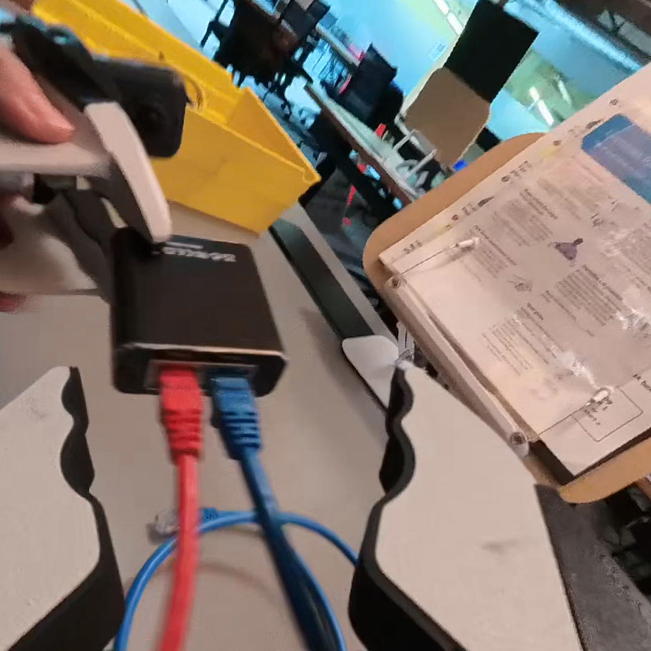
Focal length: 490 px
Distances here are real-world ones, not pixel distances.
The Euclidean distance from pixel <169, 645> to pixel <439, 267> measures 47.9 cm.
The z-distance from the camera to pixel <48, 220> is 20.6 cm.
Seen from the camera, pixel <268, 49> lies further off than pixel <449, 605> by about 365.9 cm.
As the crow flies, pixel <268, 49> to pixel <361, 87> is 134.1 cm.
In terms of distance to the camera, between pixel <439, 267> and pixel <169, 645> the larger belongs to pixel <439, 267>.
